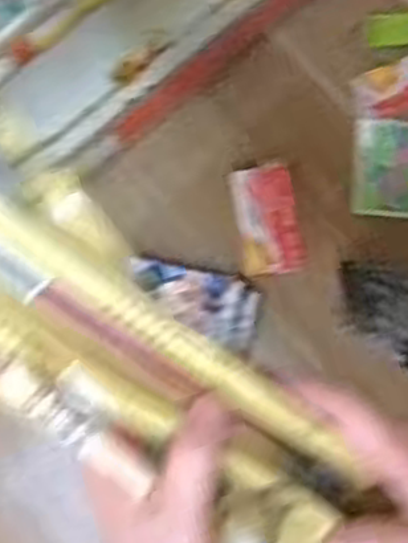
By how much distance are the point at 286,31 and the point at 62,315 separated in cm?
108.4

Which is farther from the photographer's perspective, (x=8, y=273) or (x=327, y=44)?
(x=327, y=44)

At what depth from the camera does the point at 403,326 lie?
1357 mm

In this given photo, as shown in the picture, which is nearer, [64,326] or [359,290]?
[64,326]

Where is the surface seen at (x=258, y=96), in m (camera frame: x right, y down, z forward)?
(0.084, -0.267, 1.425)

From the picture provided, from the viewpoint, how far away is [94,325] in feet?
1.289

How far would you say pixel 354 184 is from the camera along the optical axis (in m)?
1.370

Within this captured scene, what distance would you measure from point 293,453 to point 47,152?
0.915 metres

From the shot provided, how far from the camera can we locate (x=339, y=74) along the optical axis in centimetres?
142.9

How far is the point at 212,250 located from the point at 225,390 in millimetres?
1072

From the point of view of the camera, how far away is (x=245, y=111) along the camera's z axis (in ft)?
4.691

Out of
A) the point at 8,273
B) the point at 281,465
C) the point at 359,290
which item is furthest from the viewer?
the point at 359,290

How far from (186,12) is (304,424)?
1011mm

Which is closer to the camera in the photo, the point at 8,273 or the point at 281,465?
the point at 8,273

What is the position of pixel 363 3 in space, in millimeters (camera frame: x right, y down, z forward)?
(242, -407, 1403)

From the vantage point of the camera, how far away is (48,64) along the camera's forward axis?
1264 millimetres

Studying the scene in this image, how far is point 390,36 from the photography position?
1405 millimetres

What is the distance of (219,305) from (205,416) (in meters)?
0.901

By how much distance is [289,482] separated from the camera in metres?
0.421

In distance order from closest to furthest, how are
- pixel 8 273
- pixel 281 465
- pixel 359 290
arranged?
pixel 8 273
pixel 281 465
pixel 359 290

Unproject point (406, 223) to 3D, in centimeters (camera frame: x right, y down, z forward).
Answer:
(29.2, -7.0, 136.0)

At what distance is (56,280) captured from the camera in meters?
0.385

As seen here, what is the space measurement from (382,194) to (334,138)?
14.1 centimetres
